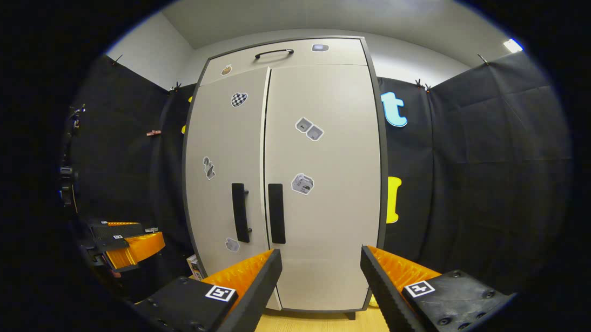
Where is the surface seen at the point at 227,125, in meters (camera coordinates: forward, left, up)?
(0.423, 0.181, 0.121)

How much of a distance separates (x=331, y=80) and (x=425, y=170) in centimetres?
101.5

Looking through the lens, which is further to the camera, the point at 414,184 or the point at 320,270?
the point at 414,184

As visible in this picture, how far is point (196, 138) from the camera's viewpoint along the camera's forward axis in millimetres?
441

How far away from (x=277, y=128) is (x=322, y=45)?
0.347m

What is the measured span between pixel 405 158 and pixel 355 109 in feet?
2.766

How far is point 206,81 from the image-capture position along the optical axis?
45.6 cm

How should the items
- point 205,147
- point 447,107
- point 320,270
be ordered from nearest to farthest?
point 320,270
point 205,147
point 447,107

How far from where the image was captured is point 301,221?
37.6 centimetres

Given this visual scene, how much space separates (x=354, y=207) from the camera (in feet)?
1.177

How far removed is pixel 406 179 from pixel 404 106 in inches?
23.88

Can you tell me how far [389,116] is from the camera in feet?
3.274

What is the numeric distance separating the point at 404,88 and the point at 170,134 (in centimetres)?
174.5

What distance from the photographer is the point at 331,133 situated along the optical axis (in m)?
0.381

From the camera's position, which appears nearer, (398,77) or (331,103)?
(331,103)

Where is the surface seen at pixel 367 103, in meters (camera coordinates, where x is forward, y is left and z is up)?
(0.371, -0.171, 0.177)

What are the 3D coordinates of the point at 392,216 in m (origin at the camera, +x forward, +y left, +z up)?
(0.942, -0.618, -0.367)

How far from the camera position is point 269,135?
403mm

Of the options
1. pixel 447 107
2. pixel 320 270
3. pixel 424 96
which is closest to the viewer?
pixel 320 270

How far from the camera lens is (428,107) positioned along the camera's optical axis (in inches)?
38.90

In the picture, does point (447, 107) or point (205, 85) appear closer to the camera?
point (205, 85)

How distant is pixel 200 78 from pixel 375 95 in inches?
21.81

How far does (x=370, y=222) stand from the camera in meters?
0.349
